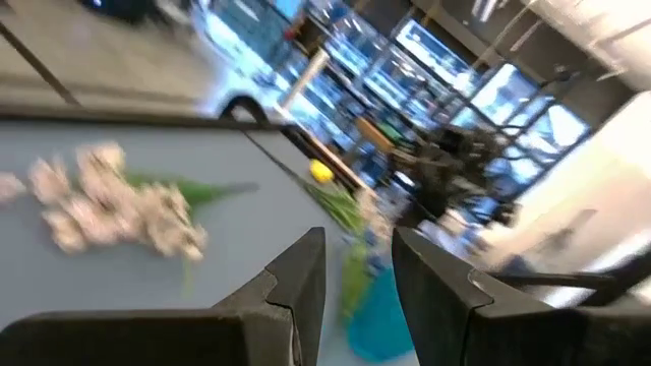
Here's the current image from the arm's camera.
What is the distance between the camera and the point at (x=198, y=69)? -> 11.0 ft
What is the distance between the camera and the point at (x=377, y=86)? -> 13.7 ft
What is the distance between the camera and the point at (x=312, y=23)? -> 13.2 ft
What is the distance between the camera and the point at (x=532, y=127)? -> 13.2 ft
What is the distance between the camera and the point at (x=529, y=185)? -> 13.8 ft
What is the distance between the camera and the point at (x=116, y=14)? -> 9.3 ft
